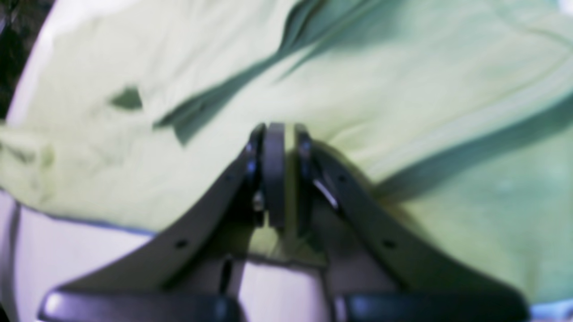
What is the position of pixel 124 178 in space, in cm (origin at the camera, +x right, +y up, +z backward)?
(-11.8, -1.2, -17.7)

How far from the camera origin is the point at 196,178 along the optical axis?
0.501 ft

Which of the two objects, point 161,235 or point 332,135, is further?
point 332,135

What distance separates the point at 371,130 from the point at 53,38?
1.696 ft

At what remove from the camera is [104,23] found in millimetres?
295

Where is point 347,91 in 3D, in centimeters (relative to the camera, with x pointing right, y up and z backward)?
(2.9, 3.4, -11.9)

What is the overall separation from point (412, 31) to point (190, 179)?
144 mm

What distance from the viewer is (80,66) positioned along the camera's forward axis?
0.296 m

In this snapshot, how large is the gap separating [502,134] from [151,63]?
24.7 cm

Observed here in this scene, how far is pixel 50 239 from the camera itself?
221 millimetres

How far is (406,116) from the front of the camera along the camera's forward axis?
106 mm

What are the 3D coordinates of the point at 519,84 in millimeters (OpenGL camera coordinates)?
(85, 28, -89)

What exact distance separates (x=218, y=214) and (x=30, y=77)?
0.528 m

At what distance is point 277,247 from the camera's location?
0.351 feet

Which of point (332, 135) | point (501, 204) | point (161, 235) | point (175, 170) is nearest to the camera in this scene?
point (161, 235)

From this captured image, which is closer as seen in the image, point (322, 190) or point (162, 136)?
point (322, 190)

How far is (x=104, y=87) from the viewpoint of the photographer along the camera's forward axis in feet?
0.822

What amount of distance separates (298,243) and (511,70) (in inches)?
4.18

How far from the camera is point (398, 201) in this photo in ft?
0.319

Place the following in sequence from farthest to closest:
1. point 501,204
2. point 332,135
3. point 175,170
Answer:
point 175,170 → point 332,135 → point 501,204

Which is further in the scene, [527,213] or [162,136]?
[162,136]

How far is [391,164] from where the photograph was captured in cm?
9.7
